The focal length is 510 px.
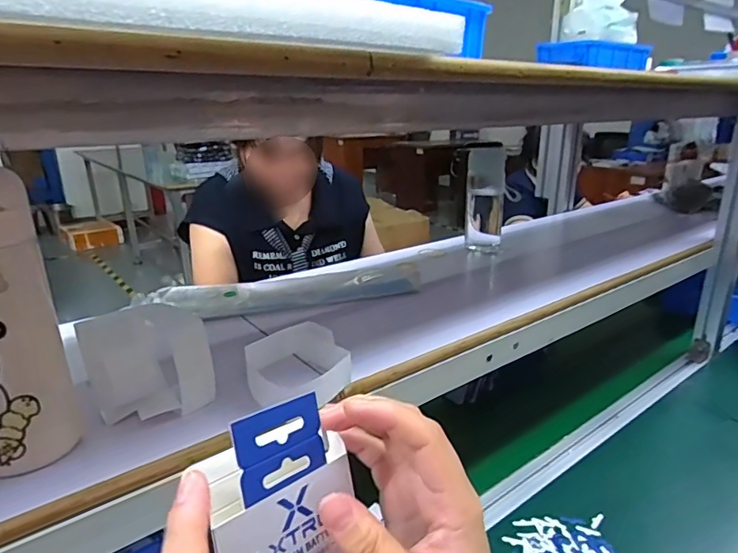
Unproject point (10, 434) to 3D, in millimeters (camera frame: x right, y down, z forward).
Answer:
(-225, 100, 340)

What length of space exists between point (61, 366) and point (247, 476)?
22.8cm

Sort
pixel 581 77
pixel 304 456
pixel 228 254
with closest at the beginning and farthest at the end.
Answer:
pixel 304 456 < pixel 581 77 < pixel 228 254

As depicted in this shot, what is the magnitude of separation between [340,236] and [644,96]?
0.684 meters

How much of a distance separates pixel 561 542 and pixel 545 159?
812 mm

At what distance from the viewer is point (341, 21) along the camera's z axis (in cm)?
27.0

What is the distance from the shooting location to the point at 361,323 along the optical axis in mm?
962

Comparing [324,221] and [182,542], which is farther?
[324,221]

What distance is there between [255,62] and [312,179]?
91.1 centimetres

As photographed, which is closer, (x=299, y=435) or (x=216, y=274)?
(x=299, y=435)

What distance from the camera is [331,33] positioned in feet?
0.887

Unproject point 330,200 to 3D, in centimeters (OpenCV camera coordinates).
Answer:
(-8.7, -17.6, 121.1)

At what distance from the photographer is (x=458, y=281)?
0.812 metres

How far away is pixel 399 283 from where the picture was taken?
663mm

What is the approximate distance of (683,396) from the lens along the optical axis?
83.7 cm

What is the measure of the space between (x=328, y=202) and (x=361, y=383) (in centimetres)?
80.3

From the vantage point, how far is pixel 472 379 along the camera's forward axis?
805 millimetres

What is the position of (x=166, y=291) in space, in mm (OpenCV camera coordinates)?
(-234, 18, 618)

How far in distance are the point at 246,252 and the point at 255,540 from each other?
96.3cm

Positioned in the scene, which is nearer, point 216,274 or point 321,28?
point 321,28

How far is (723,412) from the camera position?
0.783m

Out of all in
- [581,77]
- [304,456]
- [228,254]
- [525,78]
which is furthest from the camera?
[228,254]

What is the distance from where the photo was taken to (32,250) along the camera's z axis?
13.31 inches
